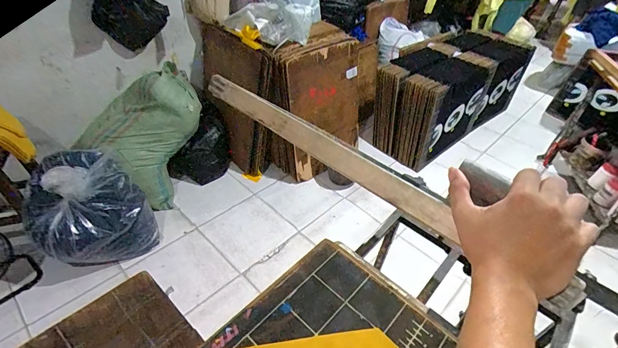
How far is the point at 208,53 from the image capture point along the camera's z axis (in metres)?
2.128

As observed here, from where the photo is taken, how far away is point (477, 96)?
8.583 ft

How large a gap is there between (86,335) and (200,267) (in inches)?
39.85

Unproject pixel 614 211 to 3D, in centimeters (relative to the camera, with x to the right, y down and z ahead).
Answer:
(175.3, 21.3, 195.7)

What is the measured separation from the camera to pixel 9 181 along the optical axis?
147.1 centimetres

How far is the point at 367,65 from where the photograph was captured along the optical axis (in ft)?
8.941

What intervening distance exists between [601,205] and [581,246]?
2320 millimetres

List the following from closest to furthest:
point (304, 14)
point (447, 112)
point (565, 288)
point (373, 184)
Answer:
point (565, 288) → point (373, 184) → point (304, 14) → point (447, 112)

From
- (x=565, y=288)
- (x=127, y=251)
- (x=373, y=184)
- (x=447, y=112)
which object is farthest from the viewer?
(x=447, y=112)

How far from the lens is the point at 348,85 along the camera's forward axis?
230.0 centimetres

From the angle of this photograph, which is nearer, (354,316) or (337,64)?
(354,316)

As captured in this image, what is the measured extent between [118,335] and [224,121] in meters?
1.462

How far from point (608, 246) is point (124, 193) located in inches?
109.59

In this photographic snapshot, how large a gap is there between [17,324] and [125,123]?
968mm

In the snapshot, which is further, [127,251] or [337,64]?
[337,64]

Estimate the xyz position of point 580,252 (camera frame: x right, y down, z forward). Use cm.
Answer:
(25.5, 7.4, 32.0)

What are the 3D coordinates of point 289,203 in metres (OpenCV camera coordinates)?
(-0.122, 0.180, 2.113)

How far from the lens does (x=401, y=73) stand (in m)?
2.283

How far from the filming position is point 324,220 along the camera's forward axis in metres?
2.018

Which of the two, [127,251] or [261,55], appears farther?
[261,55]

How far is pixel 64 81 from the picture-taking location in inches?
69.91

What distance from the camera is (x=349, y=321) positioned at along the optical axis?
74.3cm

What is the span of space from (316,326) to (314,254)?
0.175 m
